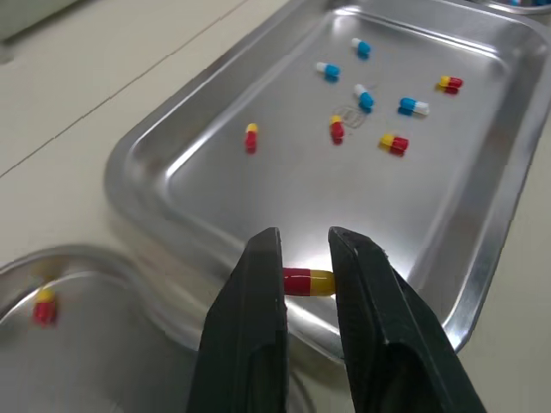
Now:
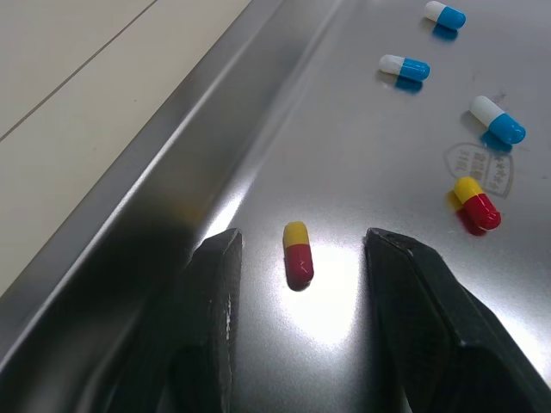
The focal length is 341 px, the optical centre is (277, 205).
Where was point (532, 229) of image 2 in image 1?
[361, 140]
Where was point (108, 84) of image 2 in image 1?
[181, 64]
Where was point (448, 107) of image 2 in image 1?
[345, 90]
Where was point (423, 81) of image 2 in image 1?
[337, 76]
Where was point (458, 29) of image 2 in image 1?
[368, 54]
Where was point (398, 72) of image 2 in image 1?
[324, 71]
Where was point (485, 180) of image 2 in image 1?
[349, 120]
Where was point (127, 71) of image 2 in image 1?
[191, 59]
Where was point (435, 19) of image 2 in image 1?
[356, 47]
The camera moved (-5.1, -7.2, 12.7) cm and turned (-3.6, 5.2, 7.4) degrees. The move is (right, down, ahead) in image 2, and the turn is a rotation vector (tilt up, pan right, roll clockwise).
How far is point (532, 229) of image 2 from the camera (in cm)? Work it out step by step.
Match in image 1: (361, 140)
Lens distortion: small
Corrected for the turn = (361, 140) rotated by (3.6, -5.2, -7.4) degrees = (320, 111)
Parallax in x = 320 - 532 = -212 px
Pixels from centre = 320 - 277 = 43 px
Depth = (focal length * move right - pixels from centre * move ahead) / parallax = (341 * (-5.1) - 43 * 12.7) / (-212) = (-1739.1 - 546.1) / (-212) = -2285.2 / (-212) = 10.8 cm
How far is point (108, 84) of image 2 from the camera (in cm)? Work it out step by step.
Match in image 1: (181, 64)
Lens distortion: small
Corrected for the turn = (181, 64) rotated by (3.6, -5.2, -7.4) degrees = (123, 50)
Parallax in y = 50 - 84 = -34 px
Pixels from centre = 50 - 205 = -155 px
Depth = (focal length * move down - pixels from centre * move ahead) / parallax = (341 * (-7.2) - (-155) * 12.7) / (-34) = (-2455.2 - (-1968.5)) / (-34) = -486.7 / (-34) = 14.3 cm
